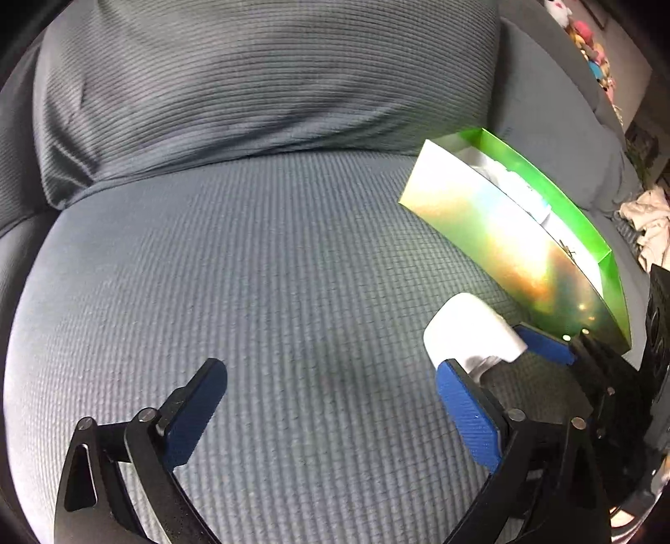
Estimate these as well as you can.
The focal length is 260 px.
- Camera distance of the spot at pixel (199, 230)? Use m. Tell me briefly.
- The z-distance from the camera to the spot at pixel (199, 230) is 0.184 m.
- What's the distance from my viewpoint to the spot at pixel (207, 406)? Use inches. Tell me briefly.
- Looking through the camera, the spot at pixel (207, 406) is about 3.3 in away.
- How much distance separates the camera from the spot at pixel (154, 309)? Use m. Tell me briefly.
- The depth of the spot at pixel (154, 309) is 0.144 m.
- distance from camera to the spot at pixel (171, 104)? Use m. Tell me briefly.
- The camera sees the spot at pixel (171, 104) at a depth of 0.166 m.
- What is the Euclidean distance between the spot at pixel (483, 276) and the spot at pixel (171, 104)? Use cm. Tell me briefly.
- distance from the spot at pixel (483, 276) to the spot at pixel (171, 104) is roughly 32.9 cm
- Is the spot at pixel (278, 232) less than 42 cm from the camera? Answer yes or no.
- Yes.
